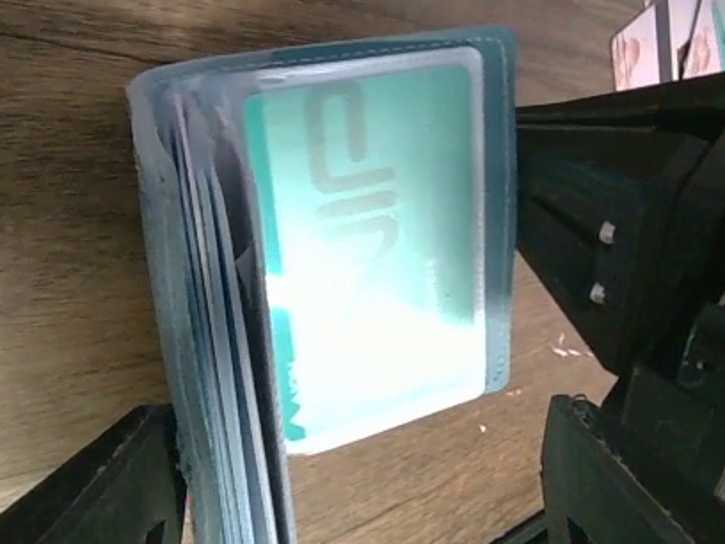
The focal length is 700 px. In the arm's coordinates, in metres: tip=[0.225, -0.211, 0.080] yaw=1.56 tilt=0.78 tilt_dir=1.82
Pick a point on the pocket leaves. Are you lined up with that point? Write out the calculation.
Pocket leaves: pixel (203, 342)
Spot straight below the gripper: (121, 292)
Offset right in the image: about -0.013 m (measured parallel to the ground, though from here the point appears right of the landing spot)
Offset up in the image: about 0.013 m (measured parallel to the ground, though from here the point appears below the landing spot)
Image right, in the arm's axes = (cos(yaw), sin(yaw)) = (cos(1.56), sin(1.56)) = (0.011, 1.000)
Image up, in the arm's axes = (-sin(yaw), cos(yaw)) = (-1.000, 0.011)
Move = offset right * image right + offset up * image up = -0.013 * (0.011, 1.000) + 0.013 * (-1.000, 0.011) = (-0.013, -0.013) m
Goal = tip + move = (0.225, -0.211) + (-0.013, -0.013) = (0.212, -0.224) m
Length of the move = sqrt((-0.013)^2 + (-0.013)^2) = 0.018 m
Lined up (within 0.02 m)? 0.018 < 0.02, so yes
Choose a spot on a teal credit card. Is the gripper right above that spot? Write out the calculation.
Teal credit card: pixel (372, 237)
Spot straight below the gripper: (121, 292)
Offset right in the image: about 0.041 m
Offset up in the image: about 0.010 m
Image right, in the arm's axes = (cos(yaw), sin(yaw)) = (cos(1.56), sin(1.56)) = (0.011, 1.000)
Image up, in the arm's axes = (-sin(yaw), cos(yaw)) = (-1.000, 0.011)
Move = offset right * image right + offset up * image up = 0.041 * (0.011, 1.000) + 0.010 * (-1.000, 0.011) = (-0.010, 0.041) m
Goal = tip + move = (0.225, -0.211) + (-0.010, 0.041) = (0.215, -0.170) m
Length of the move = sqrt((-0.010)^2 + 0.041^2) = 0.042 m
Lined up (within 0.02 m)? 0.042 >= 0.02, so no
